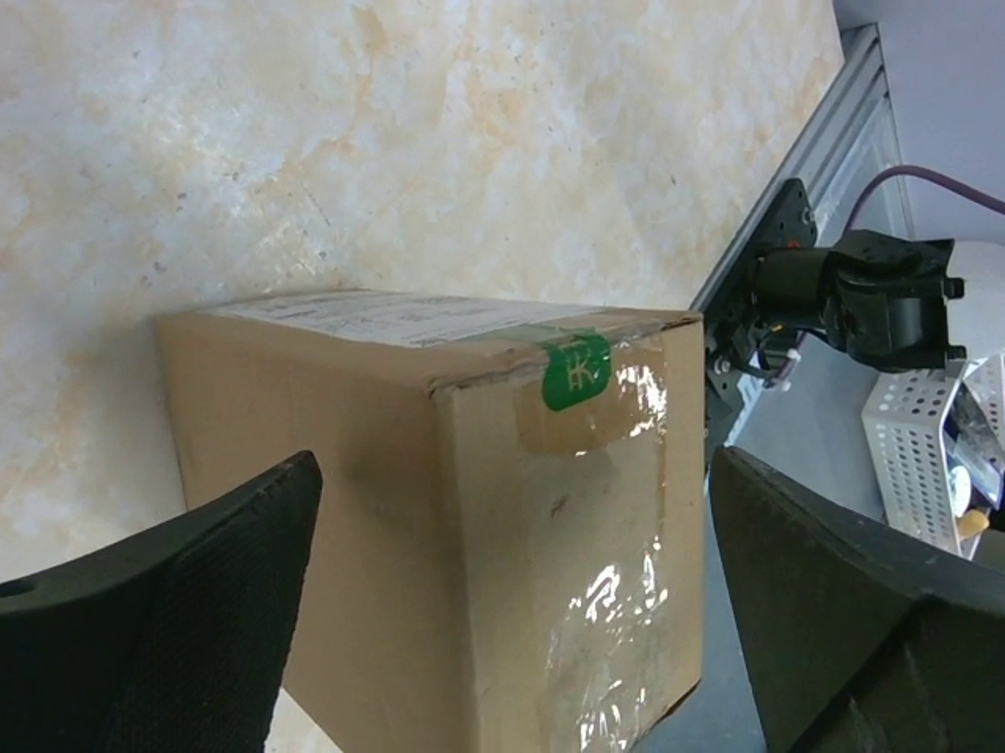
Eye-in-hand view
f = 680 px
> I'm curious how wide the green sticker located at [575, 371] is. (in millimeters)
14 millimeters
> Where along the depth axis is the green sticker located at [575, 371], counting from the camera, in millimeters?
148 millimeters
